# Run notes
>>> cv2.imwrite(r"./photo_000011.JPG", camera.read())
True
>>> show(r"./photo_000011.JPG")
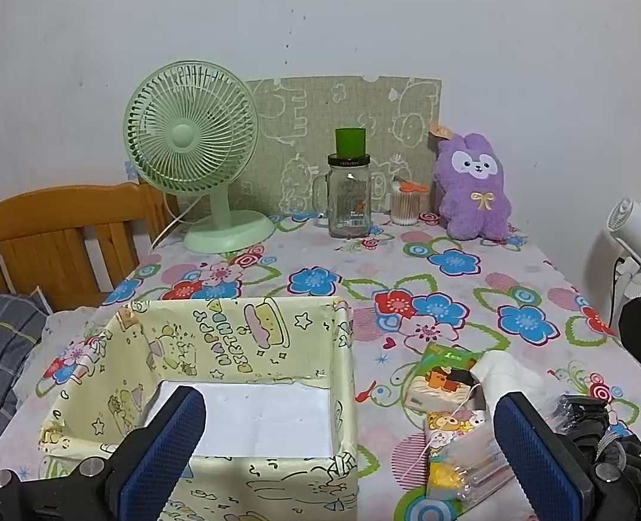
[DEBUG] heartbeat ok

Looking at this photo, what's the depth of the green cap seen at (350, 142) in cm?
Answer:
approximately 58.6 cm
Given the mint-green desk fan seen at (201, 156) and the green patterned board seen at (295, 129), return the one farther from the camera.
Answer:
the green patterned board
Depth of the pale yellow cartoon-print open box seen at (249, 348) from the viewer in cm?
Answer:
approximately 30.1 cm
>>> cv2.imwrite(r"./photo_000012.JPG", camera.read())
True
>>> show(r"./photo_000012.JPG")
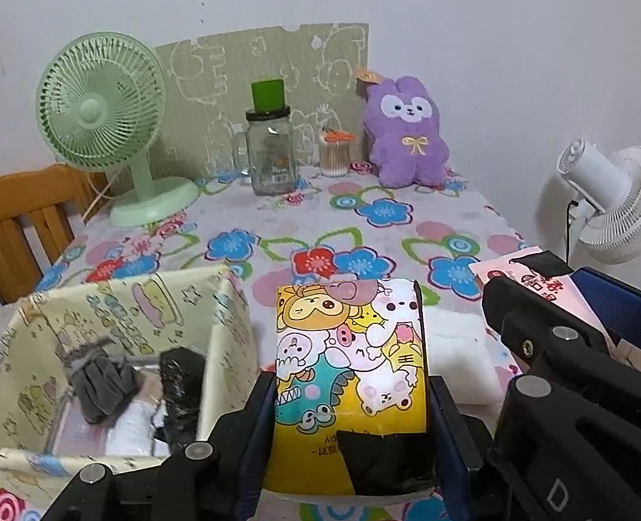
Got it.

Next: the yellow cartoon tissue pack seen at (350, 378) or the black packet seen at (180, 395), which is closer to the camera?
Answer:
the yellow cartoon tissue pack
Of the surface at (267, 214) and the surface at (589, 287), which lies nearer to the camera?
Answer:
the surface at (589, 287)
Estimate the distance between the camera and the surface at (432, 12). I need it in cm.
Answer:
approximately 56.6 cm
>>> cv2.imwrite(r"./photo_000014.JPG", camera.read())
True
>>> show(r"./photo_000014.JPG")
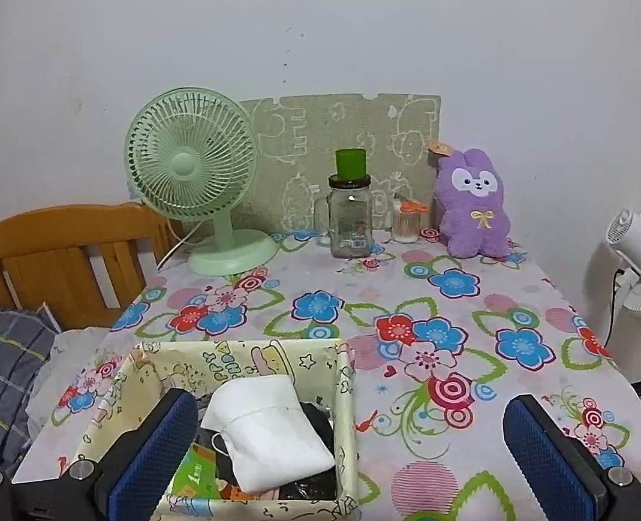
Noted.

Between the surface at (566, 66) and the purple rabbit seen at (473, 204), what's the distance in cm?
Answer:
approximately 41.0 cm
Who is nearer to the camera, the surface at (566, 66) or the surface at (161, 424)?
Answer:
the surface at (161, 424)
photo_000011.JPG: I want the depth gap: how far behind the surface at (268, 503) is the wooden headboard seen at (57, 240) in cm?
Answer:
approximately 62.6 cm
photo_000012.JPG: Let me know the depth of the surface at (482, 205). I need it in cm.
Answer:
approximately 53.9 cm
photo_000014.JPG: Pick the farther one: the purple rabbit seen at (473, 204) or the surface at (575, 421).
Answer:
the purple rabbit seen at (473, 204)
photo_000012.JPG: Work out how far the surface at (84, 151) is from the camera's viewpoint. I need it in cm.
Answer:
approximately 44.5 cm
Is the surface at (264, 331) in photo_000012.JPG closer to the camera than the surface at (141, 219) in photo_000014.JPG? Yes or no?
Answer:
yes
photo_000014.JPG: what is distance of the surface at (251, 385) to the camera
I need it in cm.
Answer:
approximately 26.9 cm
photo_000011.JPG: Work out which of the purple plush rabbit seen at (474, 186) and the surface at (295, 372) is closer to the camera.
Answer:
the surface at (295, 372)
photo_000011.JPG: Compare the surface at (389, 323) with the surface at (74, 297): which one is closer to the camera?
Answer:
the surface at (389, 323)
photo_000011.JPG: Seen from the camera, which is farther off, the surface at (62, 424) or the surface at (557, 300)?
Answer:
the surface at (557, 300)
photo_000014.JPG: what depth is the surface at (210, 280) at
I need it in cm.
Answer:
approximately 62.1 cm
